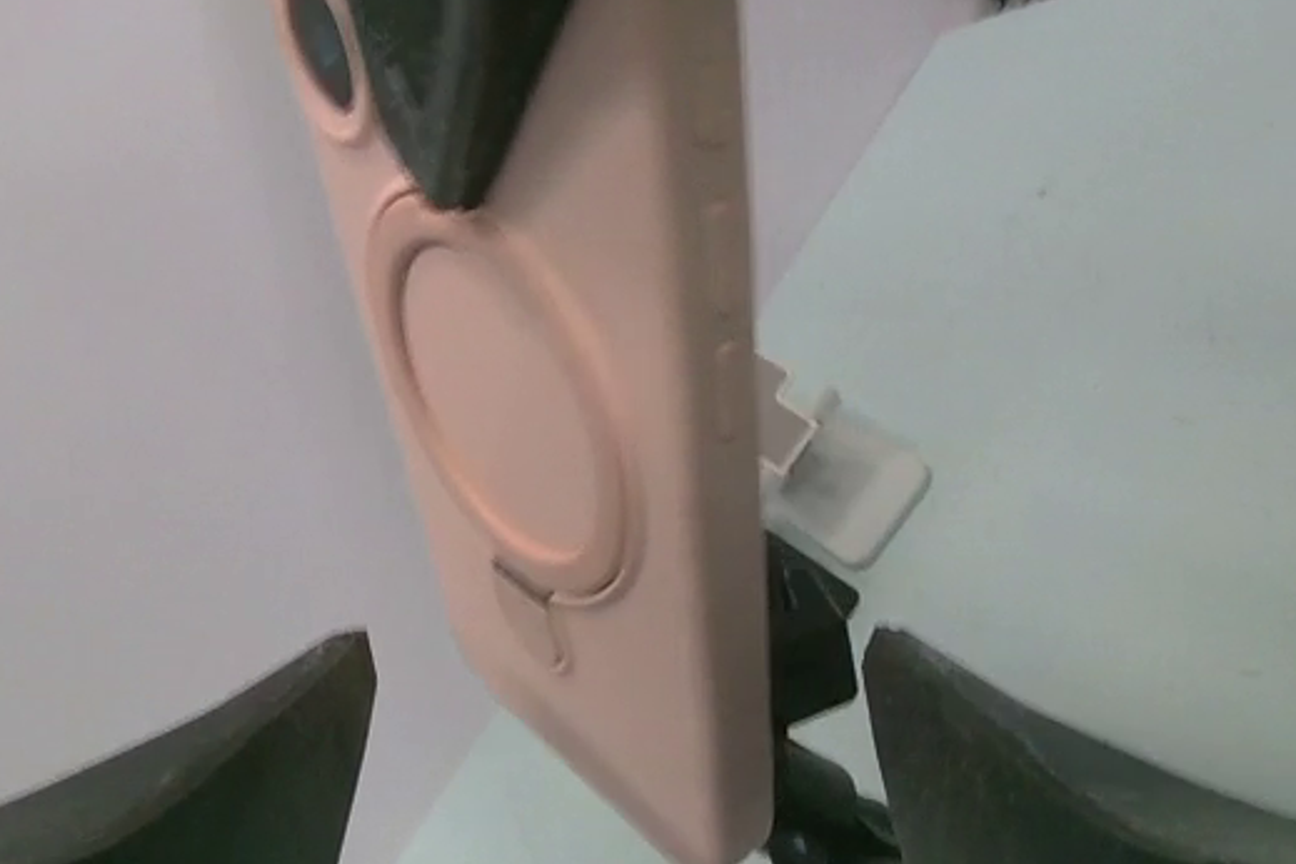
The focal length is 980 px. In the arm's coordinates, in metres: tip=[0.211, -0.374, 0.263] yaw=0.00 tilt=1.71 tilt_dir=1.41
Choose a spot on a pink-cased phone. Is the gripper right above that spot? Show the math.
Pink-cased phone: pixel (560, 330)
Where the gripper would land: (620, 603)
Offset right in the picture ~ 0.036 m (as if seen from straight overhead; perspective puts the point's pixel left of the landing spot)
Offset up in the picture ~ -0.011 m (as if seen from straight overhead; perspective puts the point's pixel above the landing spot)
Picture right, in the arm's axes = (cos(yaw), sin(yaw)) = (cos(0.00), sin(0.00)) = (1.000, 0.000)
Picture up, in the arm's axes = (-sin(yaw), cos(yaw)) = (0.000, 1.000)
Move = offset right * picture right + offset up * picture up = 0.036 * (1.000, 0.000) + (-0.011) * (0.000, 1.000) = (0.036, -0.011) m
Target = tip + move = (0.211, -0.374) + (0.036, -0.011) = (0.247, -0.385) m
Length of the move = sqrt(0.036**2 + (-0.011)**2) = 0.038 m
Lined up (within 0.02 m)? 0.038 >= 0.02, so no
